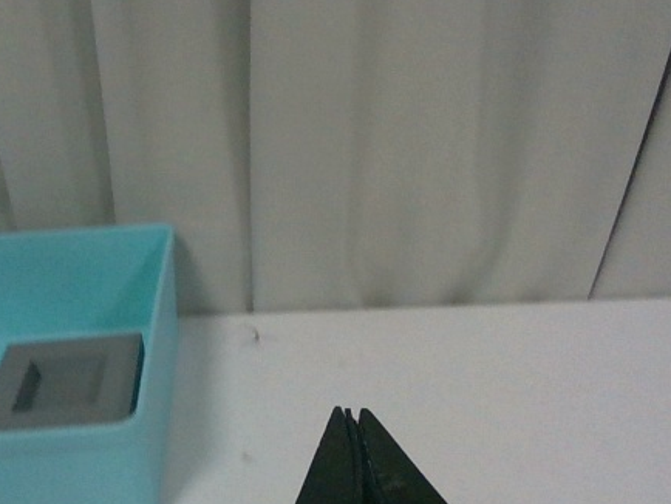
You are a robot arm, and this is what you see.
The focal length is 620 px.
What's the range from the camera to point (515, 116)? Report lengths in cm. Just the number.
49.9
Give the depth of point (605, 156) relative to the camera. Report lengths in cm. Just the number.
51.2
How far is point (186, 257) from me, looking through this camera? Report lengths in cm. Just the number.
53.0
For this image, determine the depth of point (441, 357). Report lengths in cm. Just the number.
52.3
Depth of point (62, 73) from the viewer? Report lengths in cm. Just the number.
43.5
Find the depth of point (206, 121). Report lengths in cm. Just the number.
47.0
Range to point (368, 54)? Report lengths in cm. Just the number.
45.5
